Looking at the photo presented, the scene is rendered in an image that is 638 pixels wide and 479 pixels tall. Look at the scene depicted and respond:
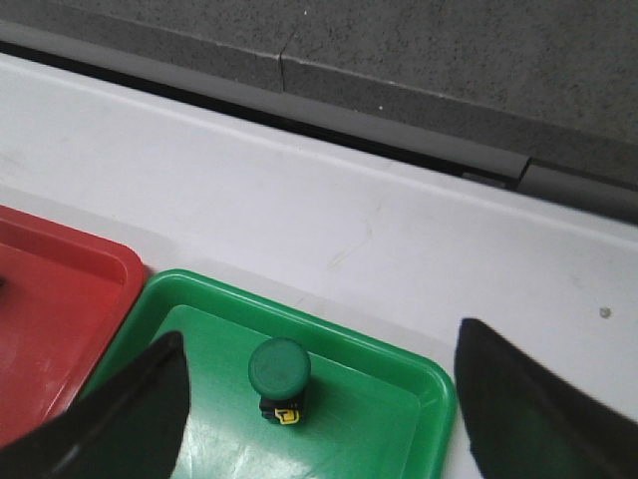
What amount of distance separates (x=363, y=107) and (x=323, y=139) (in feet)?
0.28

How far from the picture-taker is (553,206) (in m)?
0.45

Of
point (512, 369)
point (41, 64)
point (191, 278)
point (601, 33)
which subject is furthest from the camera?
point (41, 64)

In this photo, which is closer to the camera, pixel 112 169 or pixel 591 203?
pixel 591 203

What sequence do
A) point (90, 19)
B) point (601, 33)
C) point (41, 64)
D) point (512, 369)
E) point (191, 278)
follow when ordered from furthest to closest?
point (41, 64)
point (90, 19)
point (601, 33)
point (191, 278)
point (512, 369)

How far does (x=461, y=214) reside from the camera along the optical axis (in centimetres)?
44.8

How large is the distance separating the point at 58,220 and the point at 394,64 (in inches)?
13.02

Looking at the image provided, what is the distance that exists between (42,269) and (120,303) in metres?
0.10

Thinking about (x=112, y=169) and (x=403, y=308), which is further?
(x=112, y=169)

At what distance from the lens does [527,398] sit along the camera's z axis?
0.263 ft

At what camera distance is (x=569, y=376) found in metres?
0.37

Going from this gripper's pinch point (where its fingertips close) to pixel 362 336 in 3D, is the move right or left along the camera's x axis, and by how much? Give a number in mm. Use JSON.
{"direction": "right", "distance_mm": 31}

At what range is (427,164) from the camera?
1.586ft

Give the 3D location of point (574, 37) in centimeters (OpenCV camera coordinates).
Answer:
(21.9, -16.1, 42.0)

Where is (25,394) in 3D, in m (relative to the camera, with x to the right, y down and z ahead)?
(-0.217, 0.124, 0.369)

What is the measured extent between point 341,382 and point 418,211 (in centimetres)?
17.1

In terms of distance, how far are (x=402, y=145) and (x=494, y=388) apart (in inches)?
15.86

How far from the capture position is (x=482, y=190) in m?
0.46

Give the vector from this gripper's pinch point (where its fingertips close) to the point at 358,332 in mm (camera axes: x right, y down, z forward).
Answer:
(29, 47, 252)

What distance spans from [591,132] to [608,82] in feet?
0.19

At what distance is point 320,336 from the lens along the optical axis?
0.37m

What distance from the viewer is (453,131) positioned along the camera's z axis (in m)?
0.41

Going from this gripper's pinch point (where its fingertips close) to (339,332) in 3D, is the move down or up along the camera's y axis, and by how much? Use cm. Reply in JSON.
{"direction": "down", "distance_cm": 4.5}

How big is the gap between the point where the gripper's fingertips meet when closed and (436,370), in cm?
25.4

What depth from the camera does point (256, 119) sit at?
20.29 inches

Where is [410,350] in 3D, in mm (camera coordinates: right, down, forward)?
(73, 95, 381)

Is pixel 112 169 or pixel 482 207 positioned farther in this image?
pixel 112 169
